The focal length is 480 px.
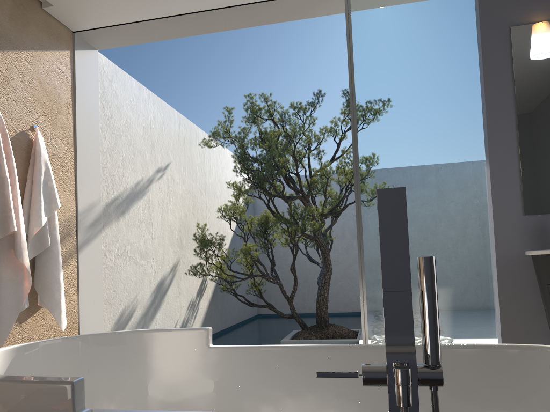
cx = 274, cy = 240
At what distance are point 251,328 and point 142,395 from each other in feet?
19.7

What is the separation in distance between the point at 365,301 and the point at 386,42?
189 centimetres

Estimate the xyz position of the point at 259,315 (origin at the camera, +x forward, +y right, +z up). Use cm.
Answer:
(958, -31, -151)

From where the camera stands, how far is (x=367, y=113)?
3472 mm

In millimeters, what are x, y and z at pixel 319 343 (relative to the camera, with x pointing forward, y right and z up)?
(6003, 567, -1299)

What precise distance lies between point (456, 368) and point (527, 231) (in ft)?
5.95

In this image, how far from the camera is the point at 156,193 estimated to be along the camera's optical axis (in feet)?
17.7

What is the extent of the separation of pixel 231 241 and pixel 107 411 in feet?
23.1

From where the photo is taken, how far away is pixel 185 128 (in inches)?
249

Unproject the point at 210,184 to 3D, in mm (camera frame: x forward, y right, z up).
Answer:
(7220, -976, 855)

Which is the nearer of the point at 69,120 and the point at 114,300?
the point at 69,120

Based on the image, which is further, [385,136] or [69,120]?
[69,120]

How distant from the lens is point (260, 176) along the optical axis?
18.7 ft

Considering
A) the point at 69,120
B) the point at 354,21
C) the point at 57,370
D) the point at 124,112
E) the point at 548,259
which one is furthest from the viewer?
the point at 124,112

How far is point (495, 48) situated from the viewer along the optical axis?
10.5 ft

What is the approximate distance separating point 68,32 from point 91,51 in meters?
0.31

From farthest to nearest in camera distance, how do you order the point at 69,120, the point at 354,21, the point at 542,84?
the point at 69,120, the point at 354,21, the point at 542,84

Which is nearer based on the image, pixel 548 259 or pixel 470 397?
pixel 470 397

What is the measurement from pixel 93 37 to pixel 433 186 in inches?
123

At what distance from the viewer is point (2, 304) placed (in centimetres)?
302

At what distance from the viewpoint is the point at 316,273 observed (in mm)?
9372

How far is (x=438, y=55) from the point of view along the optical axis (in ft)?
11.1

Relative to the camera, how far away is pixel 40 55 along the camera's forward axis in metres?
3.59
